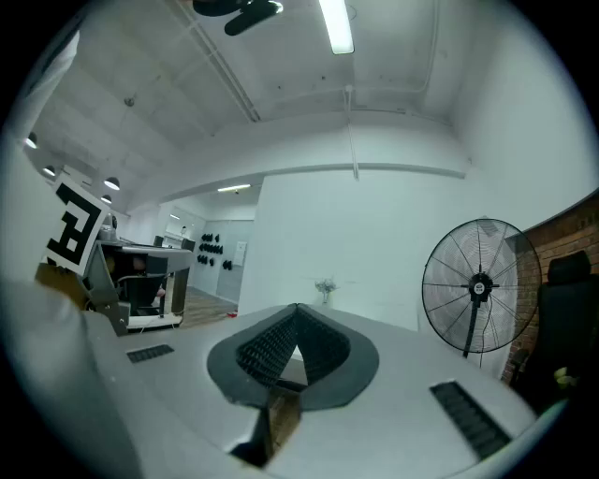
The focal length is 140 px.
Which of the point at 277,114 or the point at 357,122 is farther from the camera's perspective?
the point at 277,114

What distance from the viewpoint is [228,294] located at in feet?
10.728

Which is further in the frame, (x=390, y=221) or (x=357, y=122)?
(x=357, y=122)

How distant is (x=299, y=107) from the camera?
1593mm

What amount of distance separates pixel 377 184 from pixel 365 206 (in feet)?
0.846

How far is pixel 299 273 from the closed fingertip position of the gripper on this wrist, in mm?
1065

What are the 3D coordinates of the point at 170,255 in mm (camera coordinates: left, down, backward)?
(161, 24, -140)

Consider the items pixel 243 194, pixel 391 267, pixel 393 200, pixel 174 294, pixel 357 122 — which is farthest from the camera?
pixel 243 194

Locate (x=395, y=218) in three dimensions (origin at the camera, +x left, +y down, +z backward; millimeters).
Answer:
(-788, -150, -1033)

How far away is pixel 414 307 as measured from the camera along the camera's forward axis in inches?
31.74

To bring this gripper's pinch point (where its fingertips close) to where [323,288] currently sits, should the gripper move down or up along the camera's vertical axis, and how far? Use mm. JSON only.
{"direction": "down", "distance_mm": 293}

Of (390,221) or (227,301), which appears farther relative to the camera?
(227,301)

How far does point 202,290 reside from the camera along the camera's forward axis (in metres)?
3.536

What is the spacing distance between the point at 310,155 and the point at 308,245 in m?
0.962

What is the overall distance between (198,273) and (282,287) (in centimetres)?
399.0

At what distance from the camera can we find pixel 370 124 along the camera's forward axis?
1.288m

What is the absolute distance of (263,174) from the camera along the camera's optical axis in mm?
1544

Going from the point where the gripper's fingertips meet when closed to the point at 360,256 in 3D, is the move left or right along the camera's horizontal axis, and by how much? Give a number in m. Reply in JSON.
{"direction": "right", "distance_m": 0.479}

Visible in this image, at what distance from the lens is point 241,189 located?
3.472 m

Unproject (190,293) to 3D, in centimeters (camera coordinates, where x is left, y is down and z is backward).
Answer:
(292.2, 151.9, -308.0)

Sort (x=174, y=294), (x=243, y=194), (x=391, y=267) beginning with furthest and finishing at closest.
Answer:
(x=243, y=194), (x=174, y=294), (x=391, y=267)

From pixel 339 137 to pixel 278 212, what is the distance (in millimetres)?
1081

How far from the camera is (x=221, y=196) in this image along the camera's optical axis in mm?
3767

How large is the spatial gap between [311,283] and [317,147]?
1.394 metres

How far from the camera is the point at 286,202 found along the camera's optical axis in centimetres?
136.1

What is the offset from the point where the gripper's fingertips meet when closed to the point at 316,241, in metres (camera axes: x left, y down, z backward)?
(-0.149, -0.009, -1.066)

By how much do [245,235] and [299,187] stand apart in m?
2.636
